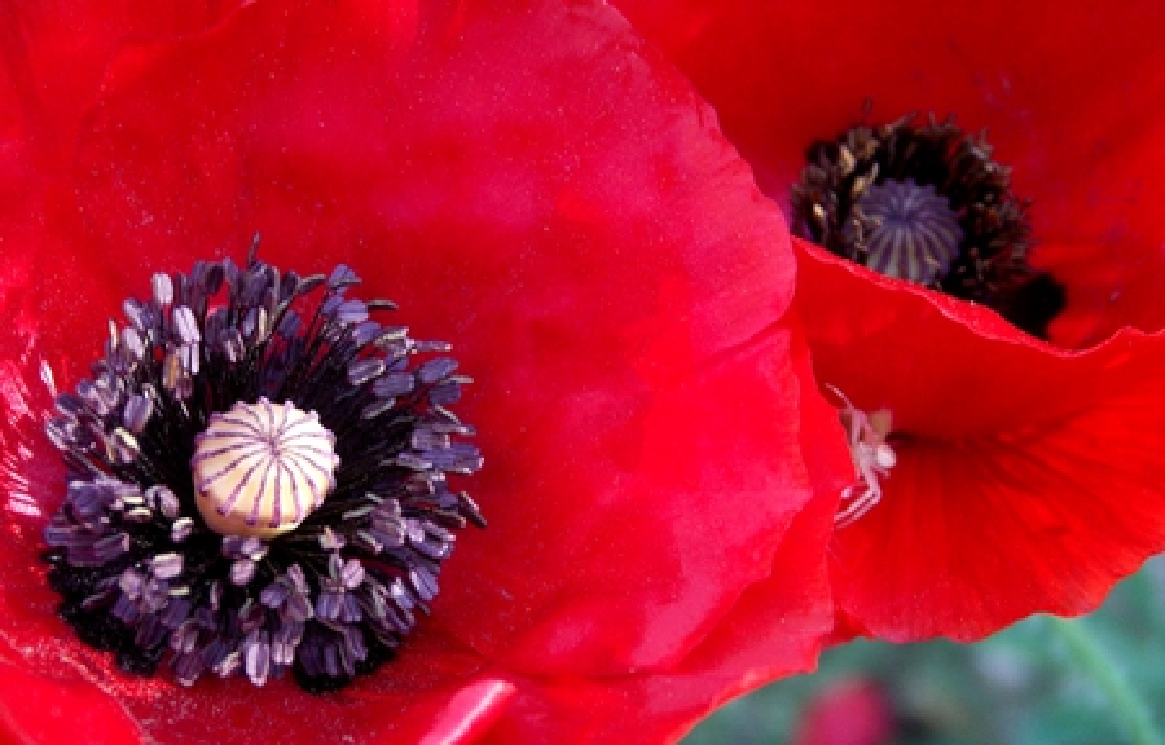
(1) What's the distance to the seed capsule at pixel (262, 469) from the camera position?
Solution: 6.3 inches
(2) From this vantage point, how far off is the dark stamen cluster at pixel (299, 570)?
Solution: 6.3 inches
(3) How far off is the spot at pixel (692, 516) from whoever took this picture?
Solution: 6.2 inches
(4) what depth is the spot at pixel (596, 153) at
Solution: 6.3 inches
